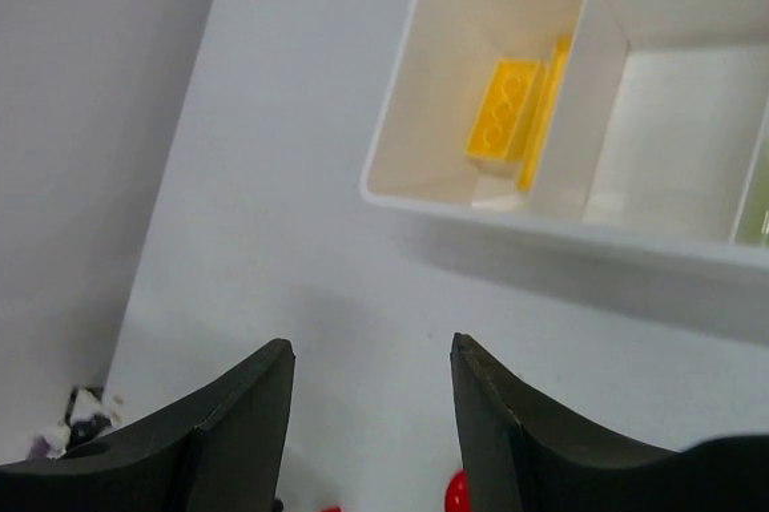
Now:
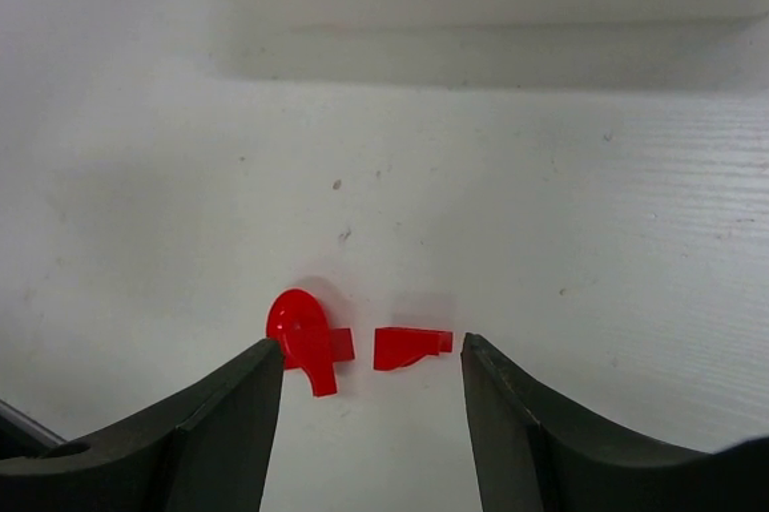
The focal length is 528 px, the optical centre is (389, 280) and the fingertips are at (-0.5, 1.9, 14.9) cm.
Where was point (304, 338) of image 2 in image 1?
[459, 508]
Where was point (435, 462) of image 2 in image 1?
out of view
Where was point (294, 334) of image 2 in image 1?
[455, 506]
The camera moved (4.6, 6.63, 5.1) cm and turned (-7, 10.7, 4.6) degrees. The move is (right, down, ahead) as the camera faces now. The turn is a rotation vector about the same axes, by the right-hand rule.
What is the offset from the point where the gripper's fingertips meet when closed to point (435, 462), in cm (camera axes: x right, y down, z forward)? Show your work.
Same point in image 1: out of view, so can't triangulate
Depth by eye ≈ 23.6 cm
Right of the camera = (x − centre x) × depth ÷ focal length = (435 − 389) × 23.6 ÷ 528 = 2.1 cm
Down from the camera = (y − centre y) × depth ÷ focal length = (462 − 280) × 23.6 ÷ 528 = 8.1 cm
Offset = (right, down, depth) − fingertips = (2.1, 8.1, 23.6) − (-0.5, 1.9, 14.9) = (2.6, 6.2, 8.7) cm
Between the fingers? no
